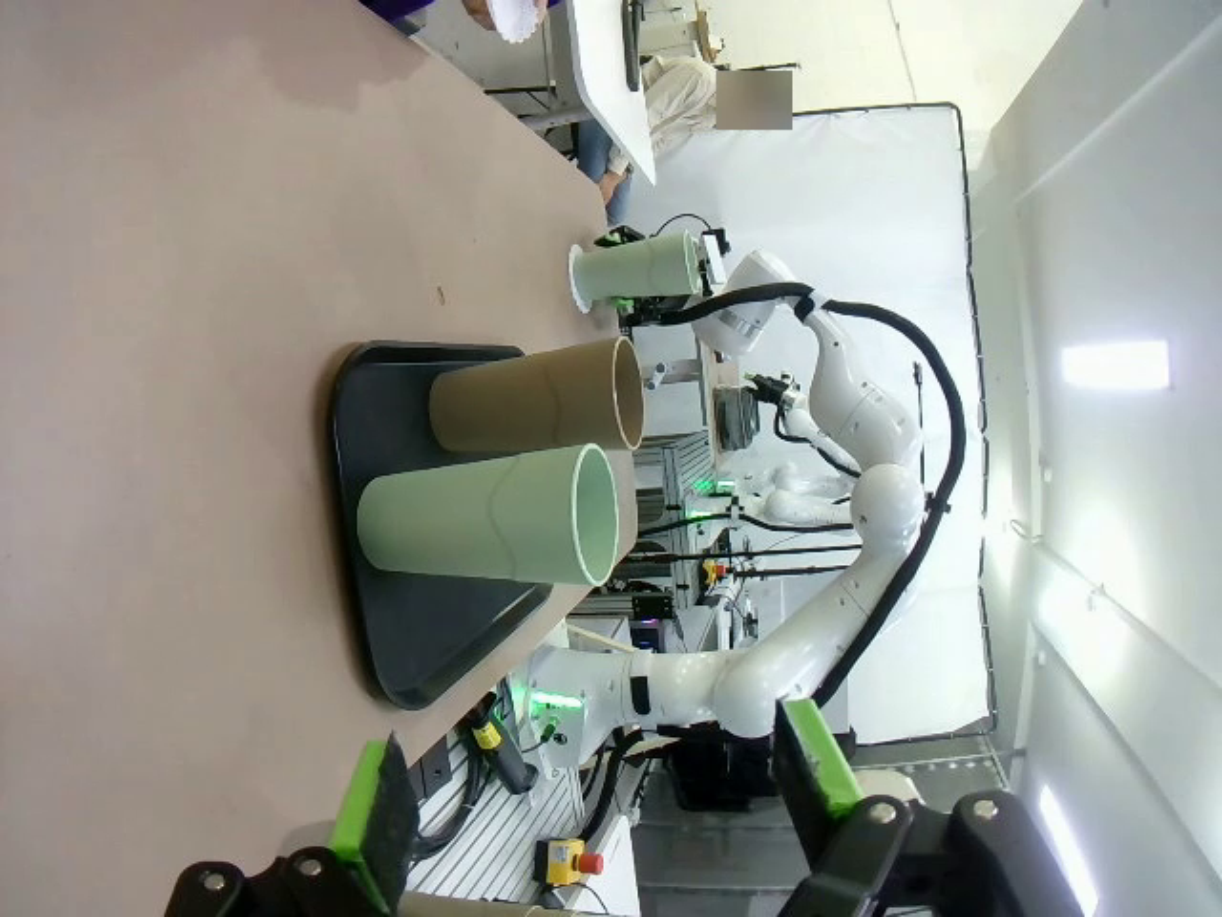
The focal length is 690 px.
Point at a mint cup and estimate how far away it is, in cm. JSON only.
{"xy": [531, 516], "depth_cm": 38.4}
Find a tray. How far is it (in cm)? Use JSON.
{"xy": [426, 629], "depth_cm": 52.3}
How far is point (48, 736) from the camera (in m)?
0.203
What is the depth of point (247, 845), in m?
0.304
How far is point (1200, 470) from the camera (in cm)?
195.9
